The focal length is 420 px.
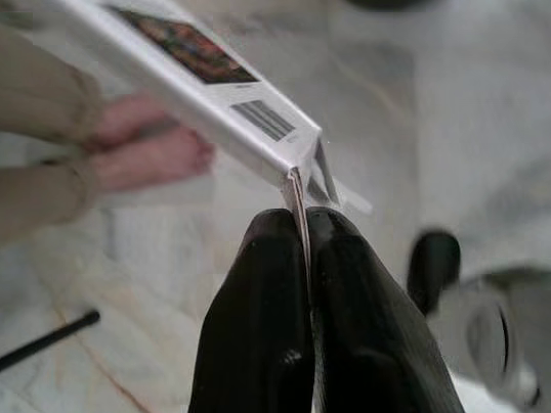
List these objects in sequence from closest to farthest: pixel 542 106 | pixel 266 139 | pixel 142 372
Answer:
pixel 266 139
pixel 542 106
pixel 142 372

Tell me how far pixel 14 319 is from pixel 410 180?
791 millimetres

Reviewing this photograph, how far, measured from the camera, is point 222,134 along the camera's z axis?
0.338 ft

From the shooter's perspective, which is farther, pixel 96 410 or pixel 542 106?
pixel 96 410

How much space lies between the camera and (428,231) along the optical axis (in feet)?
2.062

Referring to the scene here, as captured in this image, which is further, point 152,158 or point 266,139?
point 152,158

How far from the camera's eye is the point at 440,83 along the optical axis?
0.639 m

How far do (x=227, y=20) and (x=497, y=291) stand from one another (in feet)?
2.012

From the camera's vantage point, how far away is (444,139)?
0.640 metres

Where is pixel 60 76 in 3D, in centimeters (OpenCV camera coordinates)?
(-29.3, -17.8, 55.7)

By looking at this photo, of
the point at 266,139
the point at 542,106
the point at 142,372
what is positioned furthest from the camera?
the point at 142,372

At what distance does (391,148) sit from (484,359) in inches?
15.71

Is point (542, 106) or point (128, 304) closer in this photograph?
point (542, 106)

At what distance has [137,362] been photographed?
762 mm

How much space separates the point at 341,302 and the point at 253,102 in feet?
0.242

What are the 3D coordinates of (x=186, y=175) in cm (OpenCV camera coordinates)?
(-15.2, -5.4, 71.4)

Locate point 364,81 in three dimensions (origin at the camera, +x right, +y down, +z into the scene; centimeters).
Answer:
(13.9, -19.8, 65.6)

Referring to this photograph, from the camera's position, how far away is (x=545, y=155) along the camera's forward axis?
24.37 inches

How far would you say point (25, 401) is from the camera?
2.682 ft

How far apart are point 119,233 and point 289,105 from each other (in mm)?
690

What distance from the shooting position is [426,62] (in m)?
0.642

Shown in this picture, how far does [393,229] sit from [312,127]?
53.2cm

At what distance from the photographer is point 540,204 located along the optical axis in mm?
620
